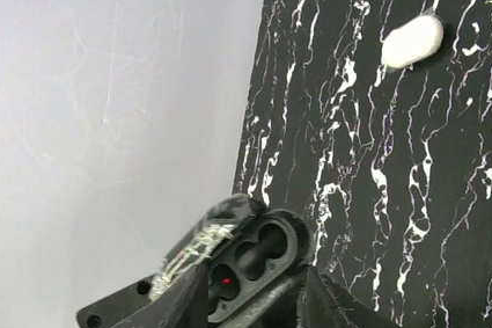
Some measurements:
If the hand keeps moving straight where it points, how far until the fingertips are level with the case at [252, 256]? 2.5 cm.
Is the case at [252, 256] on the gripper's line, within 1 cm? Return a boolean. False
